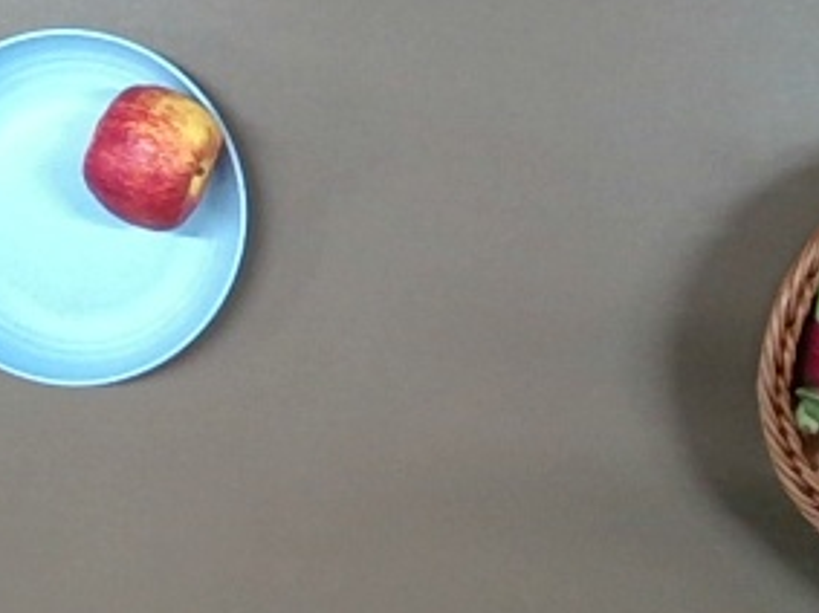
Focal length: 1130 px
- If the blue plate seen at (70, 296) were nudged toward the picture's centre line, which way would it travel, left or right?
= right
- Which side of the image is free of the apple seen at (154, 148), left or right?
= right
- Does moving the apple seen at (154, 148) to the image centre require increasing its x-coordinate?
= yes
